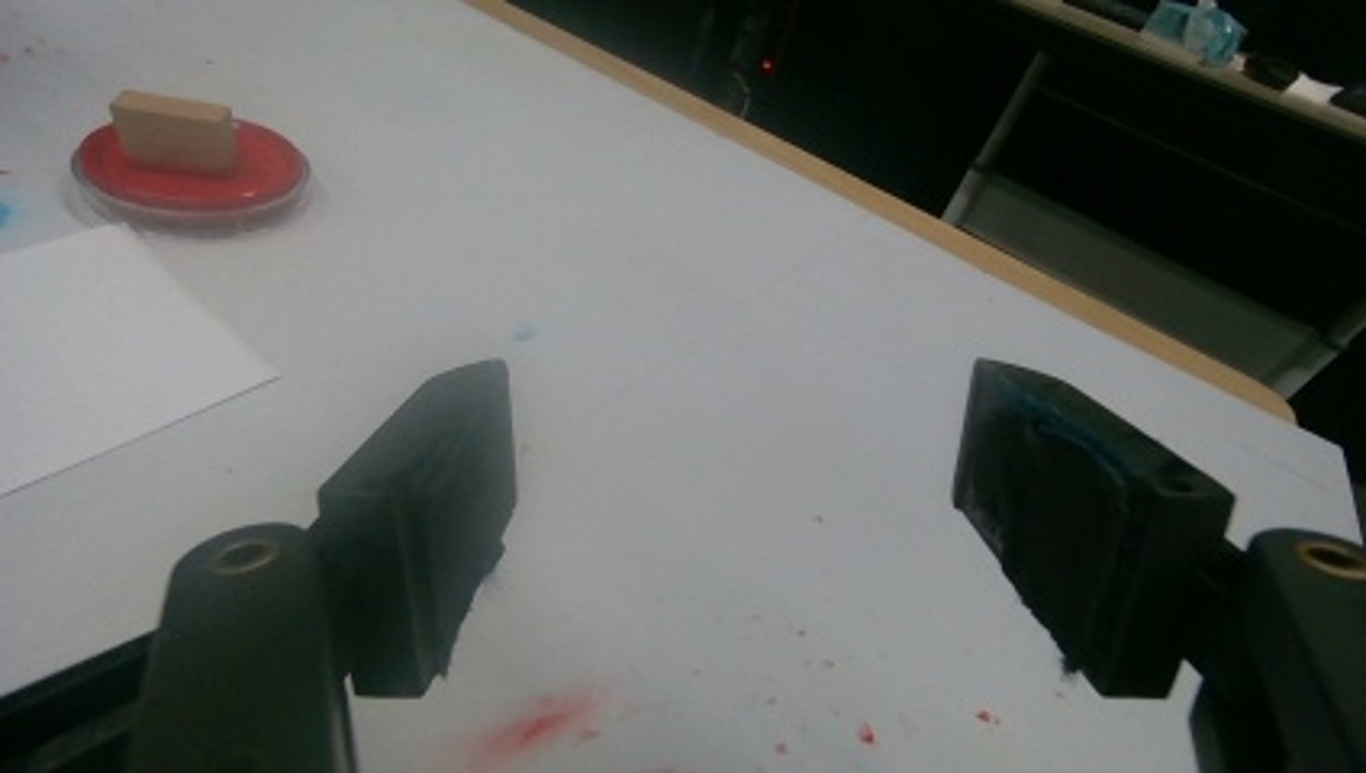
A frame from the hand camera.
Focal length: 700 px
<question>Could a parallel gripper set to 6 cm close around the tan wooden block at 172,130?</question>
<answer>Yep.</answer>
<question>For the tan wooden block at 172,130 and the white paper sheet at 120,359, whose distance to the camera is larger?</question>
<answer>The tan wooden block is farther.</answer>
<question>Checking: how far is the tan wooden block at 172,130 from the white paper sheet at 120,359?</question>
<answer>Somewhere around 10.0 cm.</answer>
